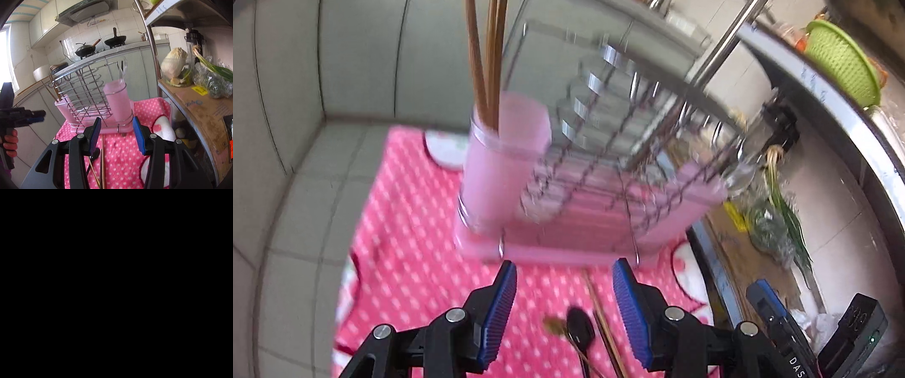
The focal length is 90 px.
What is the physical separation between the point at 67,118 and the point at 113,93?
0.233 meters

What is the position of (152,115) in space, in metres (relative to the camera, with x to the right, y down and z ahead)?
(0.129, 0.072, 0.309)

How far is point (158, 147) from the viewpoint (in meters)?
0.061

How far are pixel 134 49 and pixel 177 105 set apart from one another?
0.772 metres

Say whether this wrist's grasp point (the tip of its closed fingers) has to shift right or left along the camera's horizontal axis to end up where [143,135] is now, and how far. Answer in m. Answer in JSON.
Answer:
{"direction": "right", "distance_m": 0.025}

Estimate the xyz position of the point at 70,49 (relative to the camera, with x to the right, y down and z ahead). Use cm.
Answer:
(-87.3, -87.7, 134.6)

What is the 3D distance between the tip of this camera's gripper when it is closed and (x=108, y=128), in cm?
16.9

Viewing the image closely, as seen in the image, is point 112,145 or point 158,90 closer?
point 112,145

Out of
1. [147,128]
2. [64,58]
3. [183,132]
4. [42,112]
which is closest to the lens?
[147,128]

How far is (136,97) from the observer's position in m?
1.144

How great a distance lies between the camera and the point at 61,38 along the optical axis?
1.227 metres

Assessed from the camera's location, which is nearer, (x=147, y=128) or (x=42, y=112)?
(x=147, y=128)

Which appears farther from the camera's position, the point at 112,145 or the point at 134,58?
the point at 134,58

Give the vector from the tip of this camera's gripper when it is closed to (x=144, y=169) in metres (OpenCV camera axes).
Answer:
(0.066, 0.147, 0.028)

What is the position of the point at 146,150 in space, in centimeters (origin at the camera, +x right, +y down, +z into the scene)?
(2.5, 4.6, 6.2)

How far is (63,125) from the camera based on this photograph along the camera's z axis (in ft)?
1.315

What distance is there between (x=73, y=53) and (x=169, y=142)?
178.2 cm

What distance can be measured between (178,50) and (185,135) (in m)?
0.561

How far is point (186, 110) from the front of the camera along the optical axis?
0.245 m

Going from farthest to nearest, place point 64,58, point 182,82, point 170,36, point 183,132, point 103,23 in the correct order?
point 64,58 > point 103,23 > point 170,36 > point 183,132 > point 182,82

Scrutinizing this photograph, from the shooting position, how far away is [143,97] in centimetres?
114.1

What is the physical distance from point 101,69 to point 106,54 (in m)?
0.190

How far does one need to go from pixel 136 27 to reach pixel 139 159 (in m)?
1.659

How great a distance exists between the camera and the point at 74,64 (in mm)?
952

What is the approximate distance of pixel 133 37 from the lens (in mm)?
1249

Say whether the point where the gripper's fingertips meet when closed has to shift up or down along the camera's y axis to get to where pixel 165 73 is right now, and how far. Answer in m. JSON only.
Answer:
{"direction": "up", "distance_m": 0.150}

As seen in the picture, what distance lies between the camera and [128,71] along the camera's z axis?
0.985m
